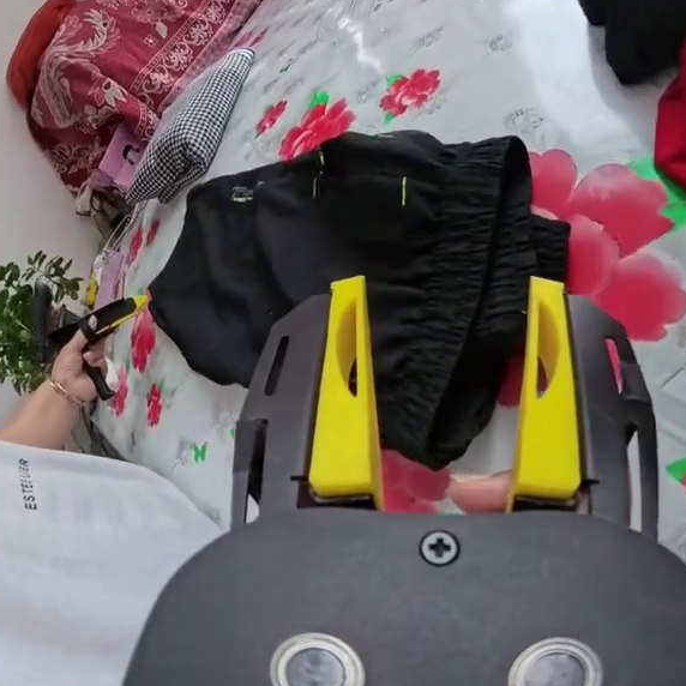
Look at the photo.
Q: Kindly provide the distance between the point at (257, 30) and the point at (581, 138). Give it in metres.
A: approx 1.318 m
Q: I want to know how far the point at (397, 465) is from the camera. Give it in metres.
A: Roughly 0.280 m.
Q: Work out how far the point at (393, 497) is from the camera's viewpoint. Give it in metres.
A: Its depth is about 0.279 m.
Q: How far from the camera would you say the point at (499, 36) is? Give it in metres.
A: Close to 0.266 m.
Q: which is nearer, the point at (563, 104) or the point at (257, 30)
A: It looks like the point at (563, 104) is nearer.
